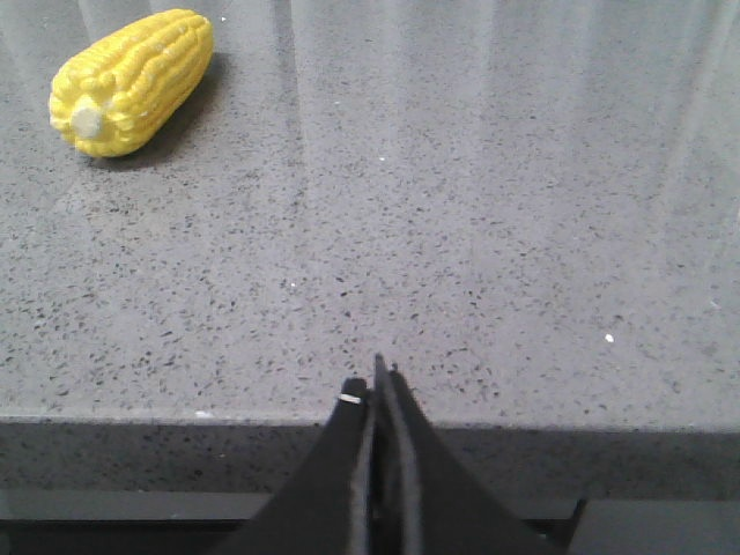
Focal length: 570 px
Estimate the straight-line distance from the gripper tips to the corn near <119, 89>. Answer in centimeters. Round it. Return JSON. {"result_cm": 22}
